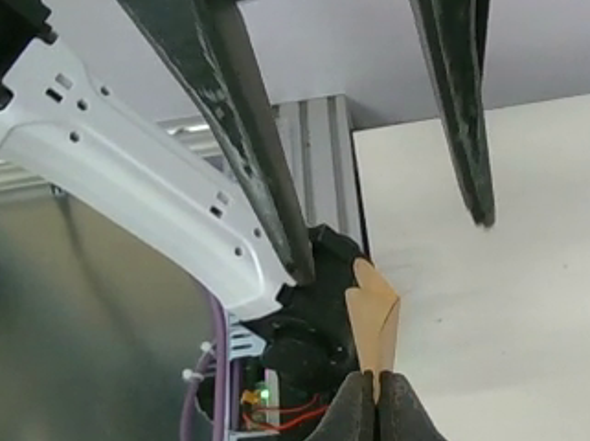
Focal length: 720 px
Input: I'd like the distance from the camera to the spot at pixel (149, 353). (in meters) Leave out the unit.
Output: 0.620
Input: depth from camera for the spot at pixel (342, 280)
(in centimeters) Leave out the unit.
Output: 47.0
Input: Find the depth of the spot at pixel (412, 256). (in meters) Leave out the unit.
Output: 0.632
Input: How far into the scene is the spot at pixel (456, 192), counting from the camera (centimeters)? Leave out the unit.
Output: 66.7
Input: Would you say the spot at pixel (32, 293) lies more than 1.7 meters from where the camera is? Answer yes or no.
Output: No
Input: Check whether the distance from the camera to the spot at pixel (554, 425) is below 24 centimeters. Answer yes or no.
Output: No
